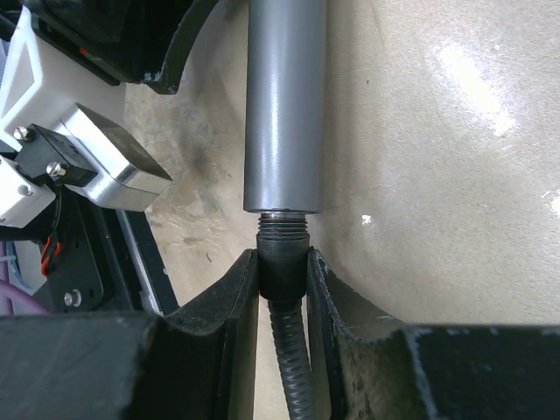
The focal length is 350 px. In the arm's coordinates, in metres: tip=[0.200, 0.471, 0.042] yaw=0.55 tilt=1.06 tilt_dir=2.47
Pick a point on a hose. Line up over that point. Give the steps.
Hose: at (286, 319)
Spot straight below the gripper: (311, 255)
Gap right in the image: about 0.009 m (measured parallel to the ground, though from here the point appears left of the landing spot)
Gap up in the image: about -0.023 m
Image right, in the arm's axes = (cos(yaw), sin(yaw)) = (cos(0.55), sin(0.55)) = (0.853, 0.523)
Image up, in the arm's axes = (-sin(yaw), cos(yaw)) = (-0.523, 0.853)
Move = gap right * image right + gap up * image up = 0.009 * (0.853, 0.523) + (-0.023) * (-0.523, 0.853) = (0.020, -0.015) m
Target = tip + move = (0.200, 0.471) + (0.020, -0.015) = (0.220, 0.456) m
Length of the move = sqrt(0.020^2 + (-0.015)^2) = 0.025 m
Lined up before moving (within 0.02 m)? 0.025 >= 0.02, so no
